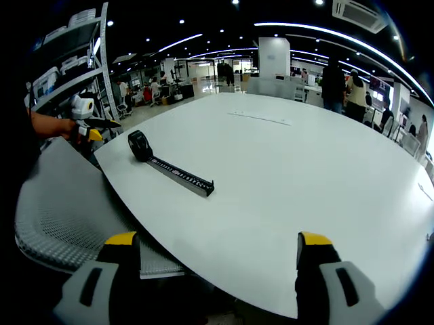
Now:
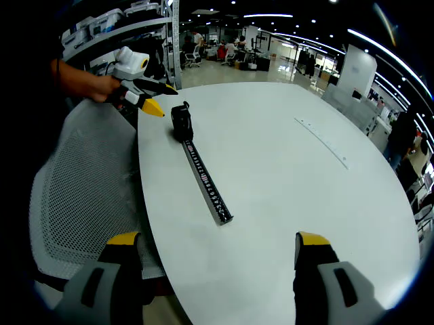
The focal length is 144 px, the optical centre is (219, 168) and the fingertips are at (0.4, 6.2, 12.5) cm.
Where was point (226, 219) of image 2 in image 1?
[209, 187]
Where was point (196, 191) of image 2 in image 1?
[173, 184]
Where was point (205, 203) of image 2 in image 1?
[184, 188]
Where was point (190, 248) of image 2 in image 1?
[190, 225]
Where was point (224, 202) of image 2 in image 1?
[200, 178]
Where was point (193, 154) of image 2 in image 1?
[159, 163]
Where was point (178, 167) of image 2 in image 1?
[149, 178]
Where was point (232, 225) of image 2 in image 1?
[217, 192]
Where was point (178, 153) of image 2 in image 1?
[145, 169]
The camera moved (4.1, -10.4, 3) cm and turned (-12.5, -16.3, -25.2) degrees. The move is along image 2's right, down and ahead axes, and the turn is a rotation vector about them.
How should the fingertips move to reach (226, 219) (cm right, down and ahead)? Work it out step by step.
Same point in image 1: (209, 187)
Lens distortion: small
Without the rotation = (209, 187) rotated by (12.5, 16.3, 25.2) degrees = (249, 159)
Disparity in y = 159 − 219 = -60 px
Pixels from centre = 159 − 168 = -9 px
Depth = (focal length × move down − pixels from centre × move ahead) ÷ disparity = (144 × (-10.4) − (-9) × 3) ÷ (-60) = (-1497.6 − (-27)) ÷ (-60) = -1470.6 ÷ (-60) = 24.5 cm
Right of the camera ≈ 1.2 cm
Down from the camera ≈ 9.2 cm
From the fingertips = (right, down, depth) − fingertips = (1.2, 9.2, 24.5) − (0.4, 6.2, 12.5) = (0.8, 3.0, 12.0) cm
Is that point where the fingertips would close? no
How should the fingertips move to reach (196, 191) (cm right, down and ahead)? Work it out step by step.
Same point in image 1: (173, 184)
Lens distortion: small
Without the rotation = (173, 184) rotated by (12.5, 16.3, 25.2) degrees = (219, 142)
Disparity in y = 142 − 191 = -49 px
Pixels from centre = 142 − 168 = -26 px
Depth = (focal length × move down − pixels from centre × move ahead) ÷ disparity = (144 × (-10.4) − (-26) × 3) ÷ (-49) = (-1497.6 − (-78)) ÷ (-49) = -1419.6 ÷ (-49) = 29.0 cm
Right of the camera ≈ -4.7 cm
Down from the camera ≈ 4.8 cm
From the fingertips = (right, down, depth) − fingertips = (-4.7, 4.8, 29.0) − (0.4, 6.2, 12.5) = (-5.1, -1.4, 16.5) cm
Is that point where the fingertips would close? no
